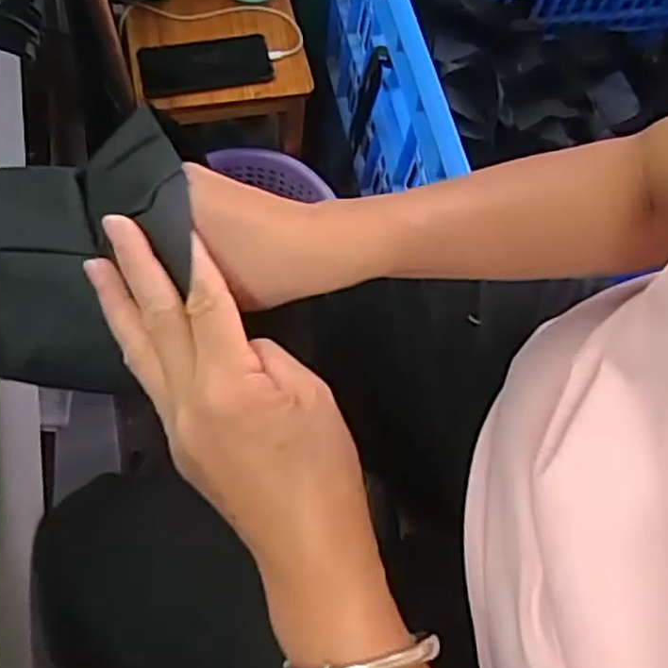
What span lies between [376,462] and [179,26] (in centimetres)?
64.1

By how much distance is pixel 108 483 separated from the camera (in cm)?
51.5

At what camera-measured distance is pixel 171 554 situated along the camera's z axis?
0.495 metres

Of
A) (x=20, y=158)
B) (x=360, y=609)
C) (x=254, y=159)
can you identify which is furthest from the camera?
(x=254, y=159)

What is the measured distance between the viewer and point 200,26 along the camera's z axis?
89.3 centimetres

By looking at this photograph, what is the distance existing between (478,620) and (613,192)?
0.245 metres

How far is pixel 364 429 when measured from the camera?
1.833 ft

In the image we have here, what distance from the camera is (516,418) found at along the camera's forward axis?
1.430 ft

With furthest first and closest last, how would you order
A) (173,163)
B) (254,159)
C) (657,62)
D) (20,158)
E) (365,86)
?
(657,62) → (254,159) → (365,86) → (20,158) → (173,163)

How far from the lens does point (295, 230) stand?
340mm

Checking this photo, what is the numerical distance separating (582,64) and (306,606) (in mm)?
1081

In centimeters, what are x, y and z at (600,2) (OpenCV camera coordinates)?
(45.6, -56.6, 118.5)

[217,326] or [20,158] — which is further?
[20,158]

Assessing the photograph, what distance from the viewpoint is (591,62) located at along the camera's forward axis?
3.775ft

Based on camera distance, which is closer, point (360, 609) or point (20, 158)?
point (360, 609)

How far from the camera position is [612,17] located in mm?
1201

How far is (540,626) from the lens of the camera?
0.370 meters

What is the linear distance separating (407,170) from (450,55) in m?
0.279

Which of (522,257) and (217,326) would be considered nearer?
(217,326)

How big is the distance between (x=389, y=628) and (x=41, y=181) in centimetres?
26.2

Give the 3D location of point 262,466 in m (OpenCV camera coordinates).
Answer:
(-0.028, 0.050, 0.293)

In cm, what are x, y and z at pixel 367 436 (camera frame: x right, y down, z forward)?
(2.3, 7.2, 56.0)

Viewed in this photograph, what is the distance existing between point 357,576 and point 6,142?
47.7 cm
